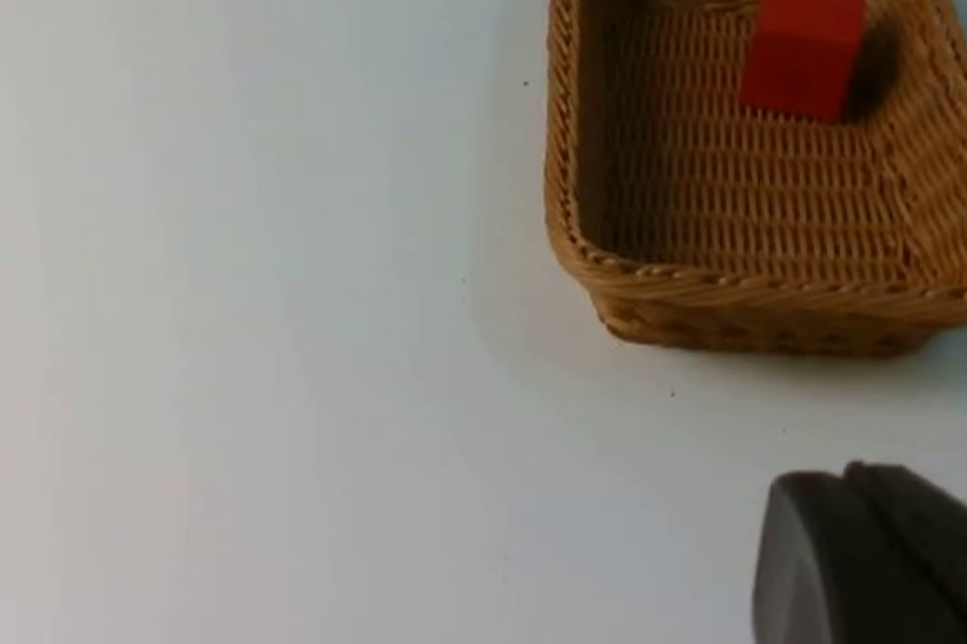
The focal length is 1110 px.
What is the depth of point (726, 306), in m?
0.449
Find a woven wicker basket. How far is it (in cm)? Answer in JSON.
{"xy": [713, 306], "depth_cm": 45.0}
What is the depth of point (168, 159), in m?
0.579
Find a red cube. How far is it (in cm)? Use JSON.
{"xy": [804, 48], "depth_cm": 55.6}
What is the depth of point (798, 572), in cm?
10.6
